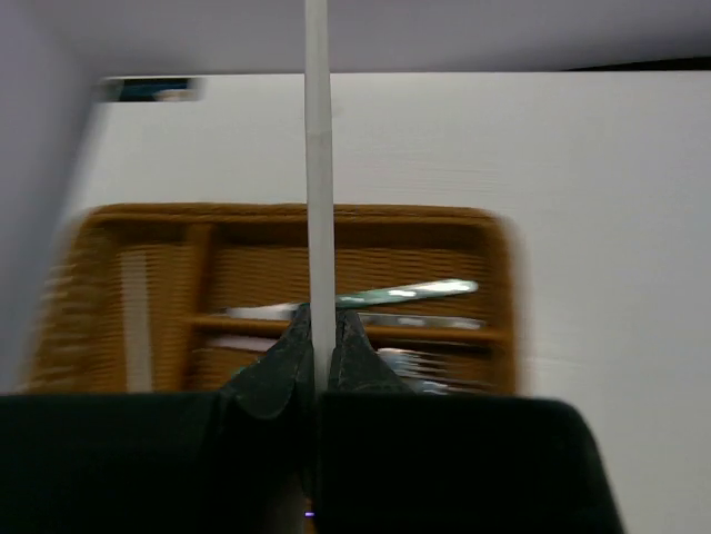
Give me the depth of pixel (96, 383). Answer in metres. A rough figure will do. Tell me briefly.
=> Roughly 0.40 m from the viewpoint.
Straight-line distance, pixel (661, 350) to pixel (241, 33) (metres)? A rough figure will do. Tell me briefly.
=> About 0.51 m, straight-line.
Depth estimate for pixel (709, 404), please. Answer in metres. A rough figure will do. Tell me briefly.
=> I'd say 0.34 m.
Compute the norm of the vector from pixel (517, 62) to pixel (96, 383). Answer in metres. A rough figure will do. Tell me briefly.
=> Estimated: 0.54 m.
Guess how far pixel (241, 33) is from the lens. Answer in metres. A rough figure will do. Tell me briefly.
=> Roughly 0.47 m from the viewpoint.
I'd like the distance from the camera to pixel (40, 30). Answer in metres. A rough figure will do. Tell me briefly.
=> About 0.46 m from the camera.
